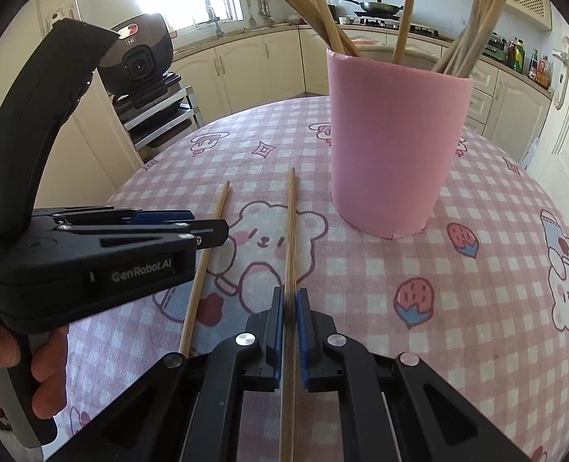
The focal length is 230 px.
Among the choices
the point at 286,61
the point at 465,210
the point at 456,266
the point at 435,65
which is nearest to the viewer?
the point at 435,65

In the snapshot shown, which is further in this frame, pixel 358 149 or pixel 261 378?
pixel 358 149

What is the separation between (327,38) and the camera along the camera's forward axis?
88 millimetres

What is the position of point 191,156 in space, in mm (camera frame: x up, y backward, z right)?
(86, -245, -106)

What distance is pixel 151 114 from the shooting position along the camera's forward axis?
62.9 centimetres

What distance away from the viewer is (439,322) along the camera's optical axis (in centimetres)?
10.4

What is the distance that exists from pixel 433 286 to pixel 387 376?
0.08 m

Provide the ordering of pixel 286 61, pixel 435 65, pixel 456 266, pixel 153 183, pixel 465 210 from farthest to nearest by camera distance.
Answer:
pixel 286 61 → pixel 153 183 → pixel 465 210 → pixel 456 266 → pixel 435 65

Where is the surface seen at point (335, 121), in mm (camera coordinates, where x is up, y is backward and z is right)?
(59, -115, 28)

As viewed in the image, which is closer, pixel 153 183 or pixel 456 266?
pixel 456 266

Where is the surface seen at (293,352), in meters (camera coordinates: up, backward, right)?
(-0.063, -0.110, 0.005)

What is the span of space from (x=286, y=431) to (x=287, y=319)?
61mm

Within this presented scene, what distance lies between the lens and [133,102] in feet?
1.89

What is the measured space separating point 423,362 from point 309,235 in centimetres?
10.8

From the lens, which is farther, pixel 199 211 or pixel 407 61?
pixel 199 211

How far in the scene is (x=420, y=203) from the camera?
120 millimetres

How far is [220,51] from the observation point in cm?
117.3

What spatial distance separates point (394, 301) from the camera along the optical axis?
0.386 ft

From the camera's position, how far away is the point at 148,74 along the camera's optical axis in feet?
1.76

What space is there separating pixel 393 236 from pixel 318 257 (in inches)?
2.04

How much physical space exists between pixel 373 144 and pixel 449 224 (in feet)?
0.32

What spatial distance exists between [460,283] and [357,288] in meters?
0.07

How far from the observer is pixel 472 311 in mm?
101
